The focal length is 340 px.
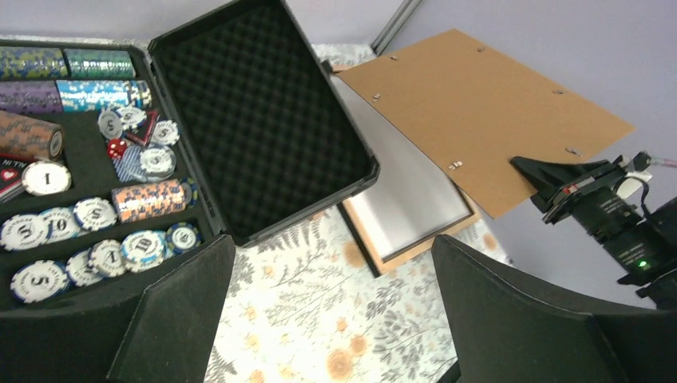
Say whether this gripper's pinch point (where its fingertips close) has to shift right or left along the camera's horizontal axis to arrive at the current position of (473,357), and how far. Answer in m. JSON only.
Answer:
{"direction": "right", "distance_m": 0.044}

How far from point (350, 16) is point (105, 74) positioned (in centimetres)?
53.9

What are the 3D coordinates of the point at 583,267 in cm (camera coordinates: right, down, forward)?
(52.7, 15.7, 73.7)

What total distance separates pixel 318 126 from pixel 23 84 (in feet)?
1.077

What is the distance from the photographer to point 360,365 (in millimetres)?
483

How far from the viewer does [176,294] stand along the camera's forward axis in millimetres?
94

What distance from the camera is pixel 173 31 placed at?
1.597 ft

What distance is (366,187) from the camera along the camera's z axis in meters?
0.439

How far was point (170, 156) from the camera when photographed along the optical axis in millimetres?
430

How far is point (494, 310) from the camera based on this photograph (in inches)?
3.64

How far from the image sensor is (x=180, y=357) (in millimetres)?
97

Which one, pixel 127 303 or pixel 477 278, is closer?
pixel 127 303

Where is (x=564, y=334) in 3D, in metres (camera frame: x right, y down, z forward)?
(0.042, 0.026, 0.064)

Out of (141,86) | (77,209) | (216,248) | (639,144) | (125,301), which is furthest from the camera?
(639,144)

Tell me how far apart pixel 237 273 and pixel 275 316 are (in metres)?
0.077

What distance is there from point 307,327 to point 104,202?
0.293 m

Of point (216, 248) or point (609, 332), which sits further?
point (216, 248)

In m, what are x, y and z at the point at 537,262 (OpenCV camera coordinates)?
(0.466, 0.160, 0.803)

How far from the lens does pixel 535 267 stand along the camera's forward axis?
0.810 metres

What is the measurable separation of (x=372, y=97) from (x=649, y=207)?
21.91 inches

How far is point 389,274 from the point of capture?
0.585m

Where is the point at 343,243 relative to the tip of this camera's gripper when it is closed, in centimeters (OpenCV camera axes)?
(0.8, 6.1, 41.7)

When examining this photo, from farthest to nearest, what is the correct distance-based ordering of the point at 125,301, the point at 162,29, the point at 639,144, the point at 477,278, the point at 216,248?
the point at 639,144 > the point at 162,29 > the point at 216,248 > the point at 477,278 > the point at 125,301

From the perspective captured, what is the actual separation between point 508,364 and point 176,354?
88mm

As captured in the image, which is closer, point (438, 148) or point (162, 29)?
point (438, 148)

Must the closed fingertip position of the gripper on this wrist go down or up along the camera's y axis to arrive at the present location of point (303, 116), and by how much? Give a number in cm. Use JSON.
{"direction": "up", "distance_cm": 12.2}

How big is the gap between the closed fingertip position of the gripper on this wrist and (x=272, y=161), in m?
0.310
